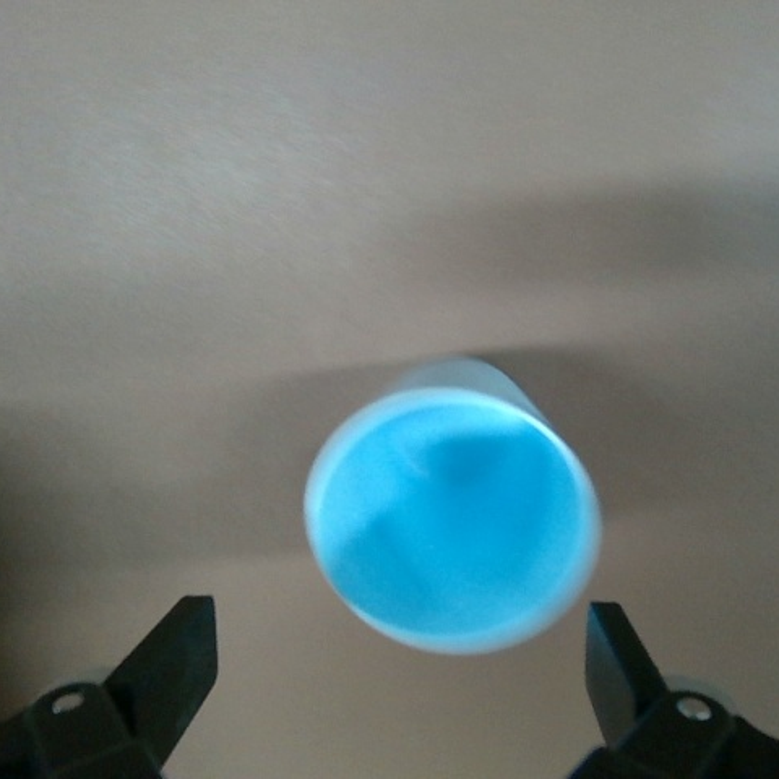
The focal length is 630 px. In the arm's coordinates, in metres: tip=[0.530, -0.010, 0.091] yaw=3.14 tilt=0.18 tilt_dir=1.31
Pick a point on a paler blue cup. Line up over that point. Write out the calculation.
Paler blue cup: at (453, 510)
Spot straight below the gripper: (418, 537)
Error right in the image ~ 0.012 m
Error up in the image ~ -0.002 m
Image right, in the arm's axes = (cos(yaw), sin(yaw)) = (cos(3.14), sin(3.14)) = (-1.000, 0.002)
Image up, in the arm's axes = (-sin(yaw), cos(yaw)) = (-0.002, -1.000)
Move = error right * image right + error up * image up = 0.012 * (-1.000, 0.002) + (-0.002) * (-0.002, -1.000) = (-0.012, 0.002) m
New position = tip + move = (0.530, -0.010) + (-0.012, 0.002) = (0.518, -0.008) m
Distance to move = sqrt((-0.012)**2 + 0.002**2) = 0.012 m
Lined up already (within 0.02 m)? 0.012 < 0.02, so yes
